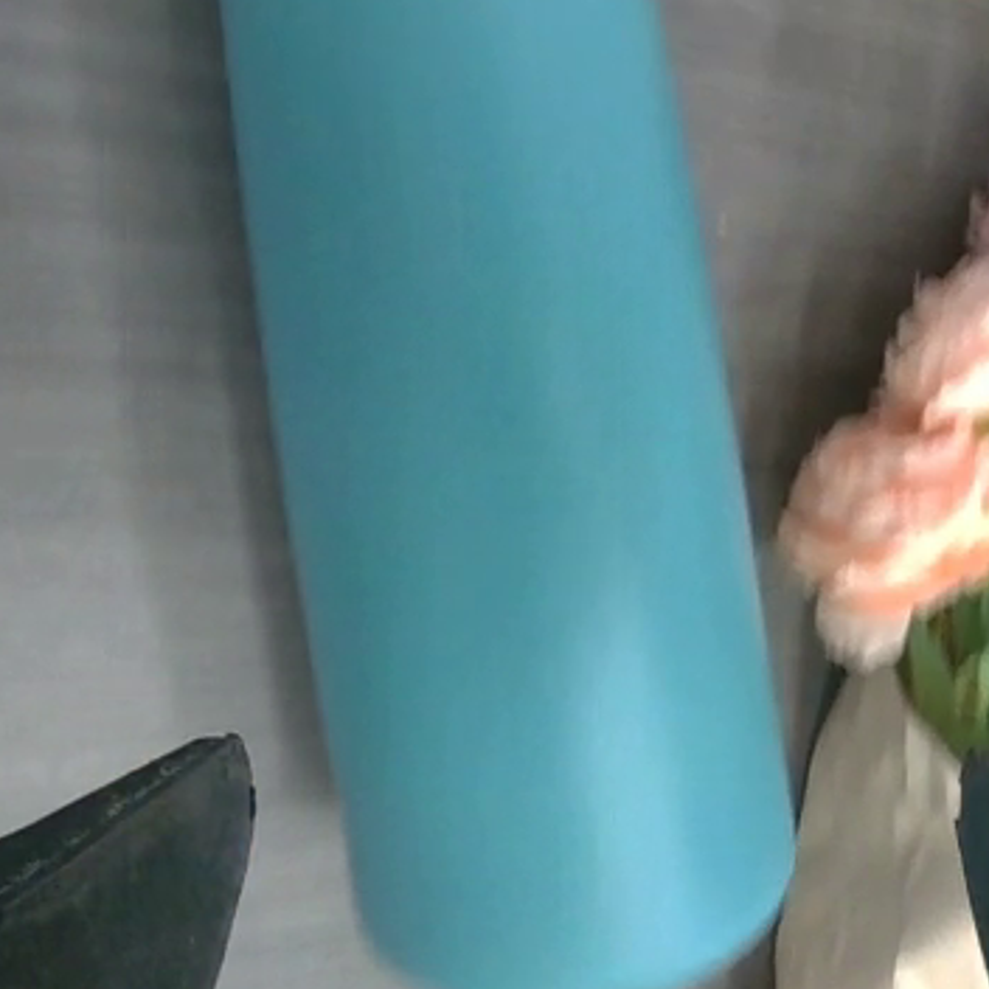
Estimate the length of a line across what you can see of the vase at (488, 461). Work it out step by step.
Physical size ≈ 8.5 cm
Edges: (285, 493), (732, 424)
Size in pixels = sqrt((732 - 285)^2 + (493 - 424)^2) = 452 px
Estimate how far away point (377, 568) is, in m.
0.21
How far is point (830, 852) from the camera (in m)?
0.35
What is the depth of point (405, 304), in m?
0.20
